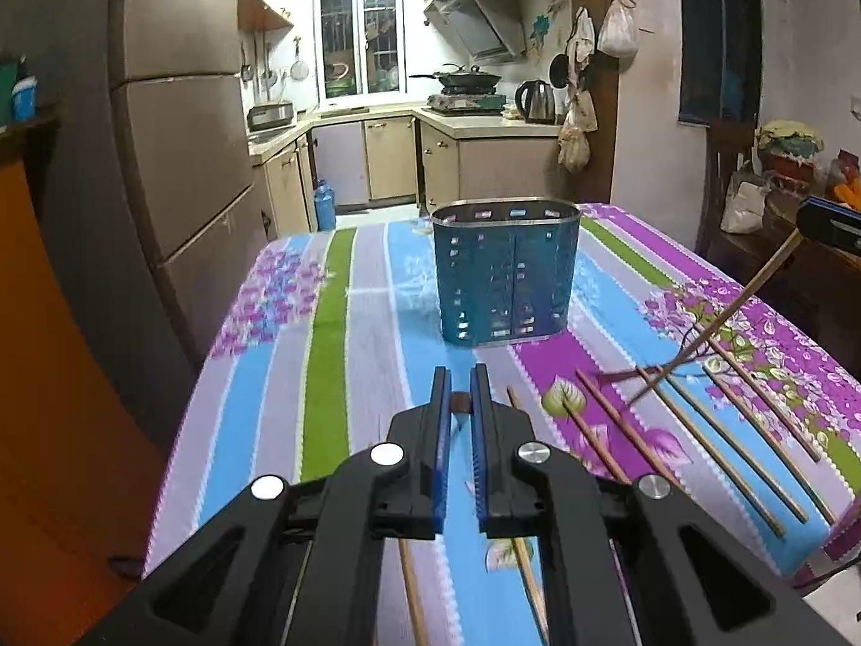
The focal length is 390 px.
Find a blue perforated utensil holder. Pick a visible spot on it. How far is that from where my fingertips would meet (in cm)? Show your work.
Where the fingertips would meet: pixel (460, 387), depth ~ 13.1 cm
Blue perforated utensil holder: pixel (502, 255), depth ~ 36.7 cm
Forward = object depth - fingertip depth = 36.7 - 13.1 = 23.6 cm
Right of the fingertips ~ 4.0 cm
Down from the fingertips ~ -6.5 cm
Straight-line distance = sqrt(forward**2 + right**2 + down**2) = sqrt(23.6**2 + 4.0**2 + (-6.5)**2) = 24.8 cm
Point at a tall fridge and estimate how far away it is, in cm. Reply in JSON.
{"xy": [132, 284], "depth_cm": 56.5}
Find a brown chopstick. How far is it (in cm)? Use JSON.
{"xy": [735, 400], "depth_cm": 30.5}
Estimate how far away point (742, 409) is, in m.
0.295
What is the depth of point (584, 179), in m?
1.575
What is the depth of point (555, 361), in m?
0.389
